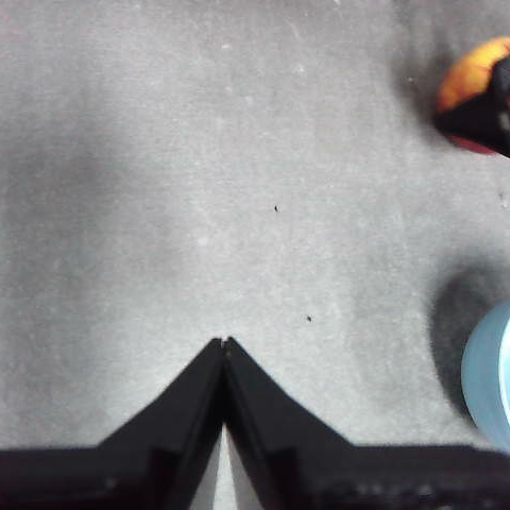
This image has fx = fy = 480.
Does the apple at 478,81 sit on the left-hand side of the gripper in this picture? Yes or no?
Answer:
No
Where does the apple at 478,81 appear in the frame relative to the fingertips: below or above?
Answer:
Above
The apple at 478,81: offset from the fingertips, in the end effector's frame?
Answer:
Right: 0.167 meters, up: 0.067 meters, forward: 0.234 meters
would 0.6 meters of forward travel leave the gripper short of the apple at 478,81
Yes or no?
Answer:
No
